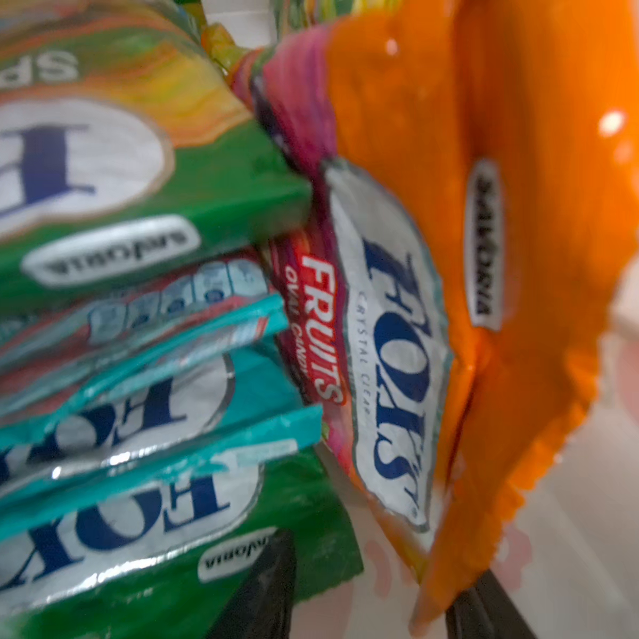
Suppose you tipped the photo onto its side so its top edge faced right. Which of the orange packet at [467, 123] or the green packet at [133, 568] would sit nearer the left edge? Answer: the green packet
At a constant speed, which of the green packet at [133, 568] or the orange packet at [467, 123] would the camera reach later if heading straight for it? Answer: the green packet
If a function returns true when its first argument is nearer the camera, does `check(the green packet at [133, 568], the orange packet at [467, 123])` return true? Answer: no
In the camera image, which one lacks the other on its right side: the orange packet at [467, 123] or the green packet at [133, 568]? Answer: the orange packet
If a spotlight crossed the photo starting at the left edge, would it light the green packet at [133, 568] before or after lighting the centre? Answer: before
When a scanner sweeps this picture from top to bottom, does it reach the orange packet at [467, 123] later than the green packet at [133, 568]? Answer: no
